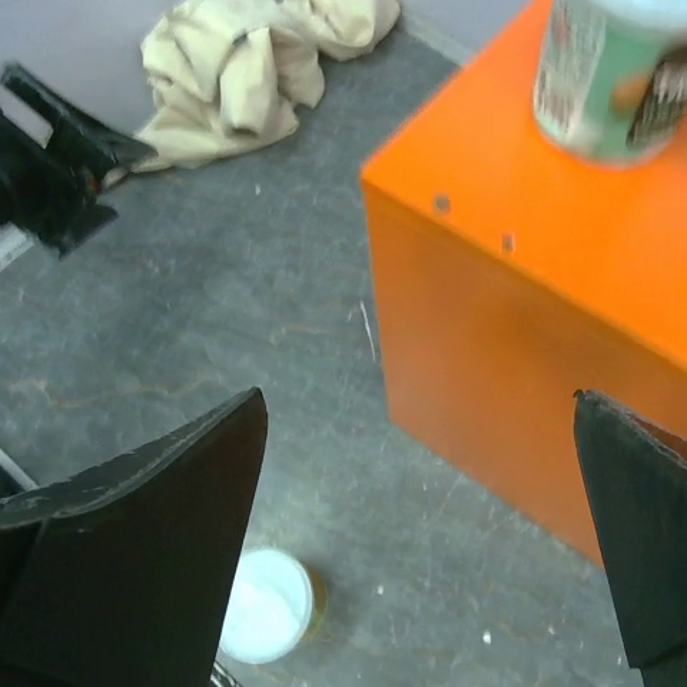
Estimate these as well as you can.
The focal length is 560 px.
does moving the pale plastic lid at (271,604) to the pale-lidded can at (623,63) mean bringing it closer to the camera or farther from the camera? closer
gripper too close to the pale-lidded can at (623,63). which way should it move sideways, left or right? left
Where the pale-lidded can at (623,63) is the reference, is the pale plastic lid at (271,604) right or left of it in the photo? left
In the image, should the pale-lidded can at (623,63) move up or down to reach the pale plastic lid at (271,604)? down
